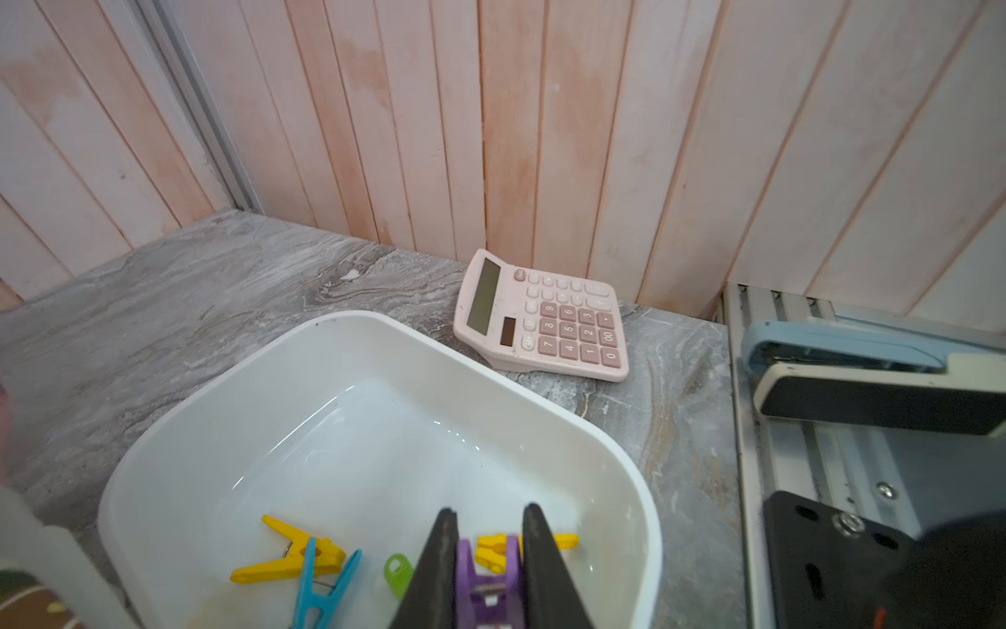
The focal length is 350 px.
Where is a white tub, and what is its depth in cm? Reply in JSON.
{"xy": [490, 375], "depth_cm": 20.6}
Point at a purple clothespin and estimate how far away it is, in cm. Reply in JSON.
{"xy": [490, 583], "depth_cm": 8.3}
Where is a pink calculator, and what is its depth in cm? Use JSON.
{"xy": [544, 321], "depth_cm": 30.6}
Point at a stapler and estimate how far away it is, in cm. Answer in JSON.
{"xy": [871, 381], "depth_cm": 22.7}
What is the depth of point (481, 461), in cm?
23.5
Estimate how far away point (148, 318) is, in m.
0.351
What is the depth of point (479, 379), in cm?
21.0
